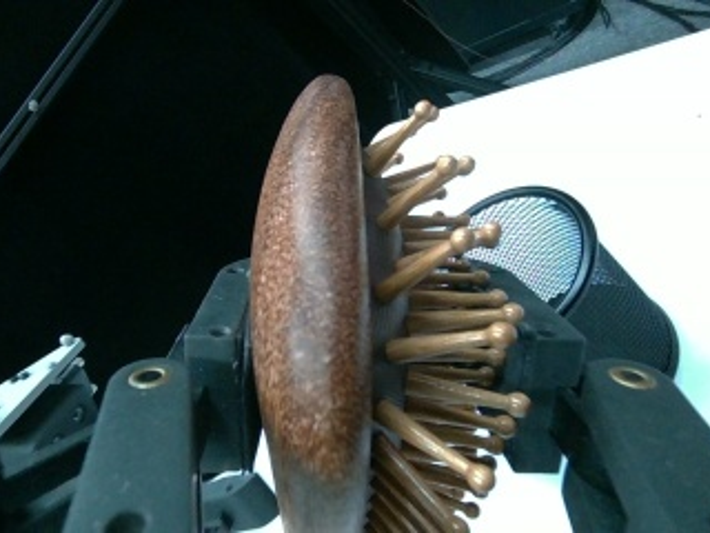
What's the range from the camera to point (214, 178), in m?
around 1.281 metres

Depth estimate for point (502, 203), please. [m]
around 0.246 metres

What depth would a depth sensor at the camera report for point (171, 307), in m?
around 1.227 metres

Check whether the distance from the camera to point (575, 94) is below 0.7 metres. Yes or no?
yes

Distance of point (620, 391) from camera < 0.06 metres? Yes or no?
no

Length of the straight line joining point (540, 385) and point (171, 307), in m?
around 1.258 metres

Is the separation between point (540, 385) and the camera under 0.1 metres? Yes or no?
yes

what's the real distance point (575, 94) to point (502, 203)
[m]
around 0.240 metres

